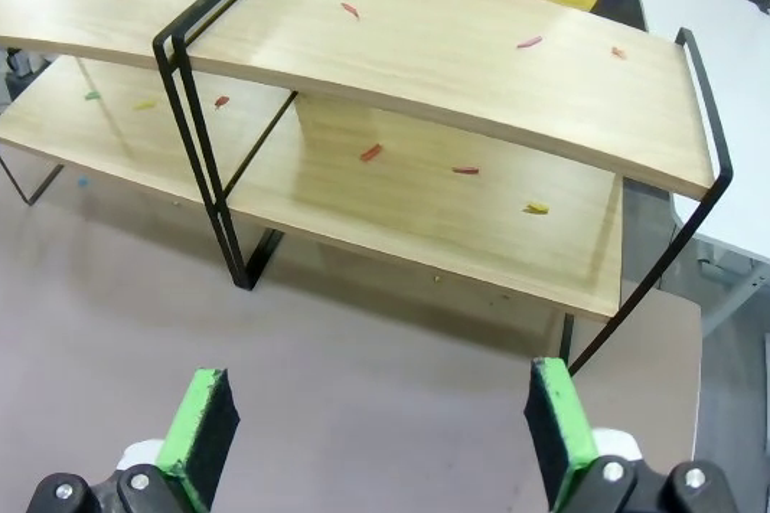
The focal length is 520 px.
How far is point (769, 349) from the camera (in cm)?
120.7
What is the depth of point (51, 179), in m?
0.741
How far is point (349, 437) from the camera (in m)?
0.532
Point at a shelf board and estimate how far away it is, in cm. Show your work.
Pixel: (398, 205)
Opposite edges: (262, 148), (621, 250)
Apparent size = sqrt((621 - 262)**2 + (250 - 148)**2) = 373 px
Physical size ~ 39.4 cm
Depth = focal length * physical size / apparent size = 520 * 39.4 / 373 = 54.9 cm
